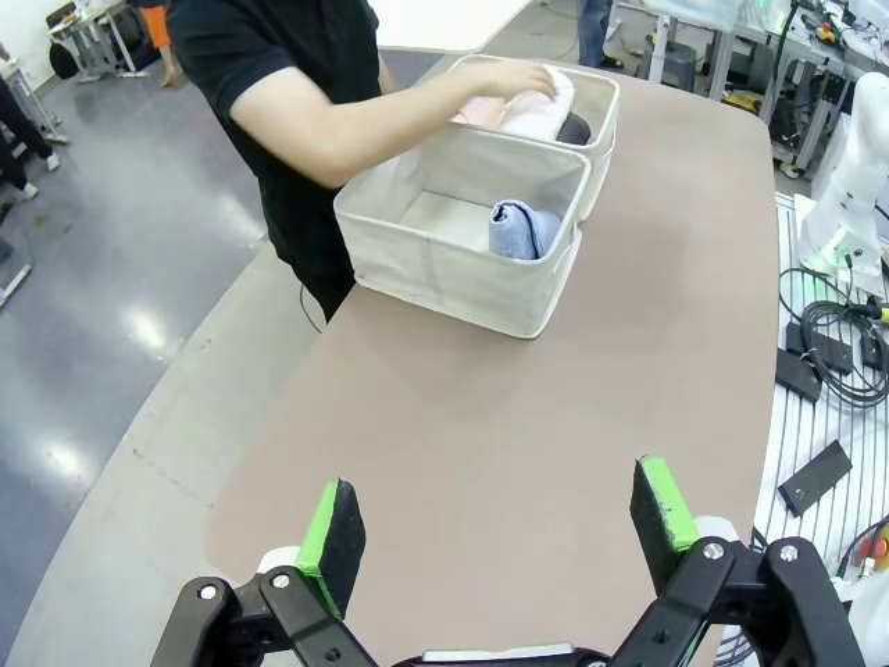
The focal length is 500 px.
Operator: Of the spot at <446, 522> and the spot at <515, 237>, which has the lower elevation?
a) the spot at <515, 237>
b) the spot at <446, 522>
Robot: b
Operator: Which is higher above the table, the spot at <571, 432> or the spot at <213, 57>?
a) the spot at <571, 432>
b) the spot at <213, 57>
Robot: b
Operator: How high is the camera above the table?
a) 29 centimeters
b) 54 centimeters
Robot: b
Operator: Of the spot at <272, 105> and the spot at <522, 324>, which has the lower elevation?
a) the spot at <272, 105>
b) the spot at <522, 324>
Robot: b
